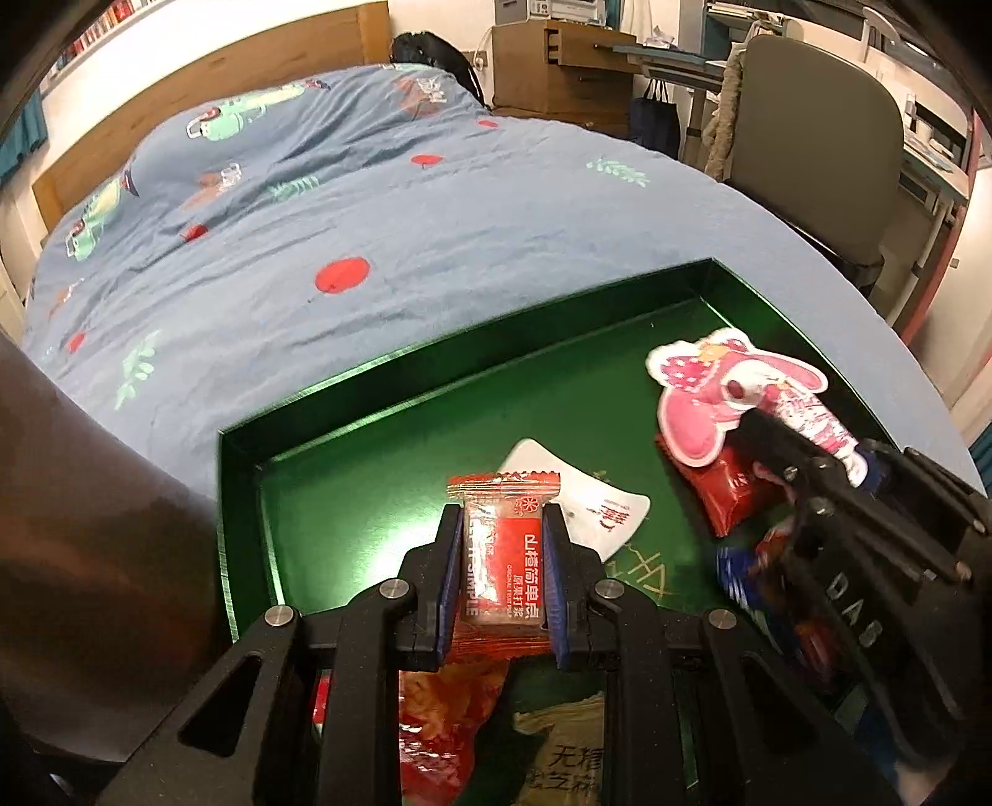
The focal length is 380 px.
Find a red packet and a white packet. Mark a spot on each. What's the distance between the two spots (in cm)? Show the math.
Red packet: pixel (726, 490), depth ≈ 12.4 cm
White packet: pixel (589, 503), depth ≈ 14.2 cm
Offset across the image ≈ 5.2 cm
Depth offset = 14.2 - 12.4 = 1.8 cm
Distance = √(offset across the image² + depth offset²) = √(5.2² + 1.8²) = 5.5 cm
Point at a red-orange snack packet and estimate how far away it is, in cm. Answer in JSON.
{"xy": [505, 557], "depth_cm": 10.1}
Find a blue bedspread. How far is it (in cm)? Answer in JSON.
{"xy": [310, 248], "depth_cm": 28.8}
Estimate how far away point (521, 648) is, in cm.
9.3
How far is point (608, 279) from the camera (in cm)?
23.0
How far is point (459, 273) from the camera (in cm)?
23.9
